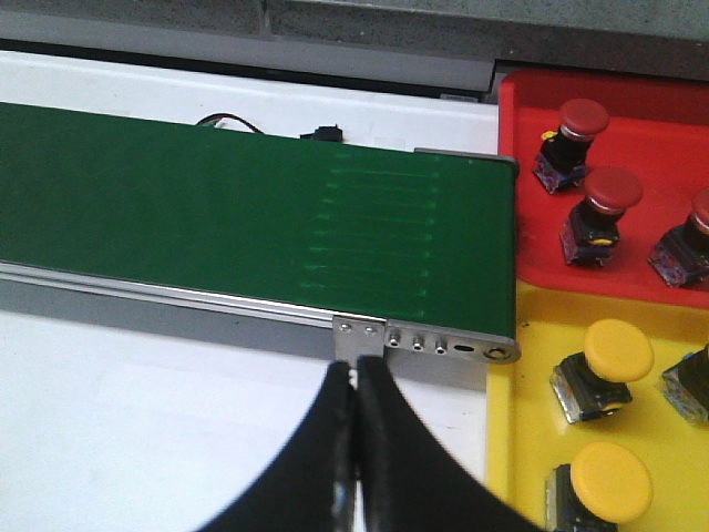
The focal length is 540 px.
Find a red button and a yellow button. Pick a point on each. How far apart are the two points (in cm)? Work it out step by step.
Red button: at (584, 116), depth: about 42.0 cm
Yellow button: at (612, 482), depth: about 26.4 cm
Offset in the image plane: about 22.1 cm
Depth offset = 42.0 - 26.4 = 15.6 cm
Straight-line distance = sqrt(offset in the image plane^2 + depth offset^2) = sqrt(22.1^2 + 15.6^2) = 27.1 cm
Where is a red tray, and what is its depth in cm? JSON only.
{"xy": [656, 137], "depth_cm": 51.8}
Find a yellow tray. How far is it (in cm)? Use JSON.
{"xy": [530, 435], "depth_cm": 35.3}
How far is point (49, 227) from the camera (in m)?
0.37
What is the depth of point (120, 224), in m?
0.37
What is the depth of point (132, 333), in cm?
40.5
